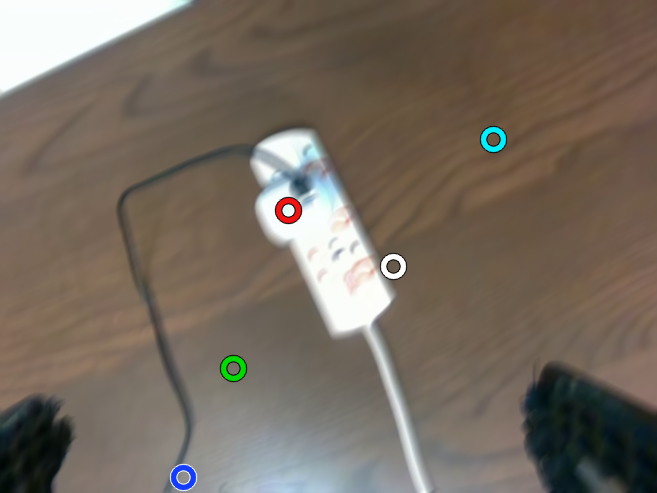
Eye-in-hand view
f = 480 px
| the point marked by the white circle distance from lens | 19 inches |
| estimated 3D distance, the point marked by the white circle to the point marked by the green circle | 7 inches |
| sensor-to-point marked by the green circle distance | 18 inches |
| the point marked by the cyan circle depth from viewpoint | 20 inches |
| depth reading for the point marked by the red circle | 17 inches |
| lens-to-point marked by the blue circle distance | 18 inches |
